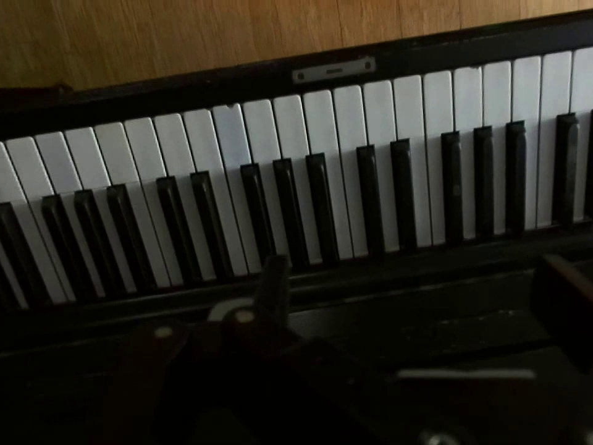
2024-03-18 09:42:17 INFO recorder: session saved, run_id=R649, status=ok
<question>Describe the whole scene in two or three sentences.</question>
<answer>A row of white and black piano-style keys runs across the picture at a slight tilt, set in a dark frame with a small pale plate on its far edge. Brown wood shows along the top. The lower part is very dark, with the shadowy shapes of a gripper reaching in from the bottom.</answer>
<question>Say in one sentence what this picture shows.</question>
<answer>A piano-style keyboard with white and black keys lies on a wooden surface, with a dark gripper in front of it.</answer>
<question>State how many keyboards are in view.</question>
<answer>One keyboard.</answer>
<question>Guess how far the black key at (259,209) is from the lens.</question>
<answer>380 mm.</answer>
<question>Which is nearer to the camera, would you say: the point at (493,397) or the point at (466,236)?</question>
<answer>The point at (493,397).</answer>
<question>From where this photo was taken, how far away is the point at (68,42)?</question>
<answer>1099 mm.</answer>
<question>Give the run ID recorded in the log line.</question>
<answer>The run ID is R649.</answer>
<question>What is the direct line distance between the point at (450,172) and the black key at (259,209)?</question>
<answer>161 mm.</answer>
